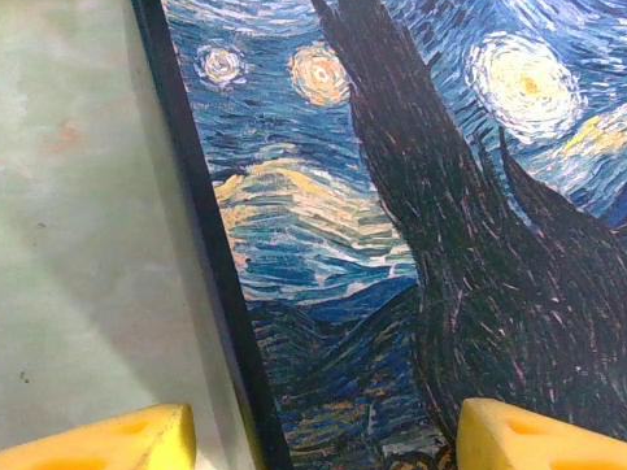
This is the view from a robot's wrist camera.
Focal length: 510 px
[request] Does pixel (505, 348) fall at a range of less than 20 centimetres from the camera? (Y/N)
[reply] Y
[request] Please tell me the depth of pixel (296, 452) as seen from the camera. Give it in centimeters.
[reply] 8.6 centimetres or so.
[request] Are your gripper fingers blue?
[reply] No, they are yellow.
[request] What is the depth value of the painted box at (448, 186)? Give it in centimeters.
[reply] 11.0 centimetres or so.
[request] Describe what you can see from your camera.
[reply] A dark-edged object printed with a swirling night-sky painting in the style of Van Gogh's The Starry Night fills most of the view, with a dark cypress tree and glowing stars. It lies on a pale greenish surface with a few small marks, visible on the left. Two yellow gripper fingers reach in from the bottom edge.
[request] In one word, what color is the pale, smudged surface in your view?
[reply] Green
